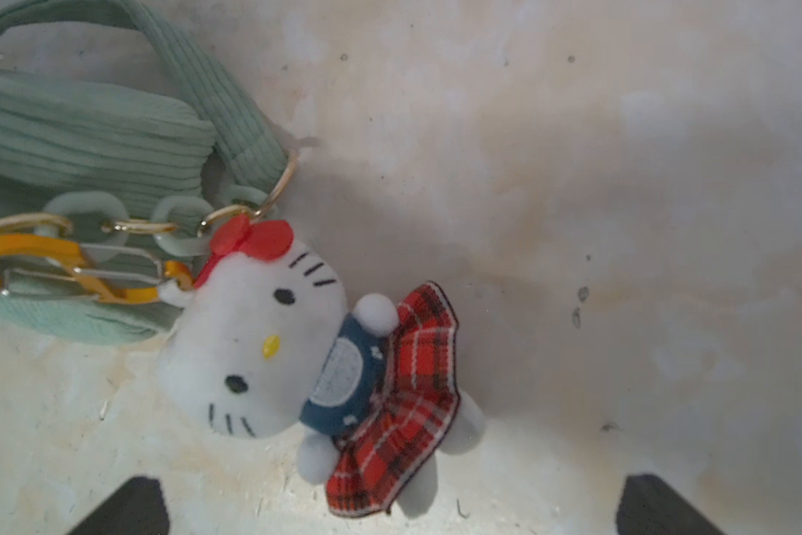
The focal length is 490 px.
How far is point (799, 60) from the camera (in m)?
0.132
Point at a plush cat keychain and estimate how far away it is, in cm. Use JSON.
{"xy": [269, 357], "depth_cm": 13.1}
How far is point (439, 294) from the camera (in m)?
0.142
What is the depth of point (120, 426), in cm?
19.9
